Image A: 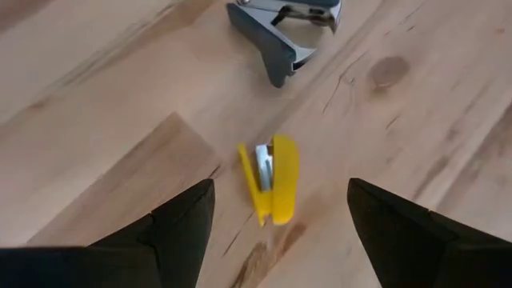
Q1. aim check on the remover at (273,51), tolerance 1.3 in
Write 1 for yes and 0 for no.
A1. 0

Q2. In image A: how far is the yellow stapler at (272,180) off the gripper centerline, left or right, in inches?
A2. 0.2 in left.

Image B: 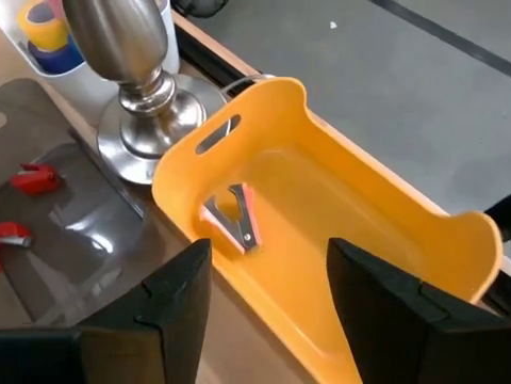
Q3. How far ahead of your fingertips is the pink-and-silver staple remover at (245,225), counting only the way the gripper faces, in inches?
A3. 6.4 in.

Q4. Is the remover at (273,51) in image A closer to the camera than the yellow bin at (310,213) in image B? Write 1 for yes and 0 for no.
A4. 1

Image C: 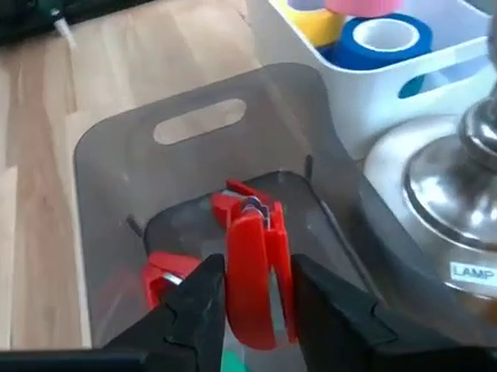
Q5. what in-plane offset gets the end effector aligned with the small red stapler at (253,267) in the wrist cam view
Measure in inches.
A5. 0.1 in left, then 0.3 in up.

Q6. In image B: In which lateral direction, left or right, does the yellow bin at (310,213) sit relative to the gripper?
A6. Right.

